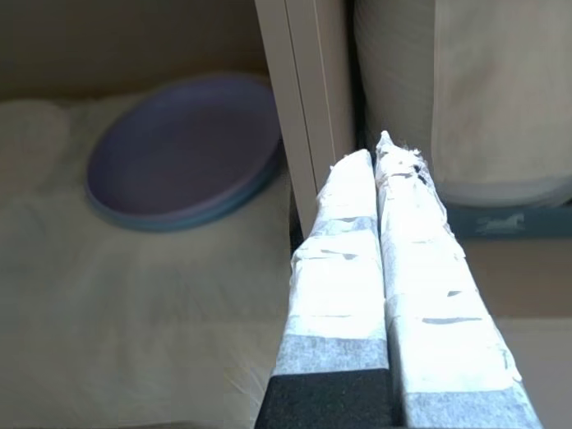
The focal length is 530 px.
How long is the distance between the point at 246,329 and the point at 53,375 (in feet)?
0.663

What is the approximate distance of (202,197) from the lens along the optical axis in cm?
46.1

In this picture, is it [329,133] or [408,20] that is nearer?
[329,133]

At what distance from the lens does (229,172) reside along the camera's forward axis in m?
0.476

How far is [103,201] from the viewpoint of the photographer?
0.472 m

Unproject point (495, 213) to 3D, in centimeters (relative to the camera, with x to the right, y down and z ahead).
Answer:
(18.2, -0.1, 44.4)

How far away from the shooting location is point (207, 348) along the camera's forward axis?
48.4cm

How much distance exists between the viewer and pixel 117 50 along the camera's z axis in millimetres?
645

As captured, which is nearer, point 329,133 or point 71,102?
point 329,133

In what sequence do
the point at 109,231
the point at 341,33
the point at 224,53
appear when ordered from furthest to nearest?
the point at 224,53
the point at 109,231
the point at 341,33

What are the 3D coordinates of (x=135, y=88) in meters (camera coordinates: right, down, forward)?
(-0.189, -0.160, 0.678)

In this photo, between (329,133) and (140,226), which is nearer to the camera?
(329,133)

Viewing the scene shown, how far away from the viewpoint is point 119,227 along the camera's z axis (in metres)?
0.471

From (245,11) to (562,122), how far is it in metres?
0.361

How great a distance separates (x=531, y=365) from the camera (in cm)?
44.6

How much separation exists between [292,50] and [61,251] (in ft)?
1.044

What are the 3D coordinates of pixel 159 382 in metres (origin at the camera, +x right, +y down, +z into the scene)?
(-0.117, 0.157, 0.513)

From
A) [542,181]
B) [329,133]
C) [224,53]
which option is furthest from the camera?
[224,53]

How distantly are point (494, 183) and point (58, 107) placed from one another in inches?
18.87

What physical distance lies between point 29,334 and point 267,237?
0.784 ft

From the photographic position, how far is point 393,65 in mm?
378

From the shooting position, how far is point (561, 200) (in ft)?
1.441

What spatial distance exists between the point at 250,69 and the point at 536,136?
35.8 cm
